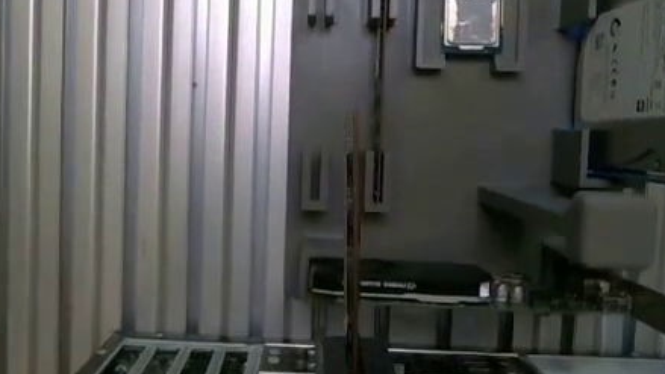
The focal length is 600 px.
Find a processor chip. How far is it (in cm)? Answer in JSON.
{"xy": [474, 11], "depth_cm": 34.4}
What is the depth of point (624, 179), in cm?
31.3
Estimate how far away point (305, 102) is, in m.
0.357
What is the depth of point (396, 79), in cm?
35.6
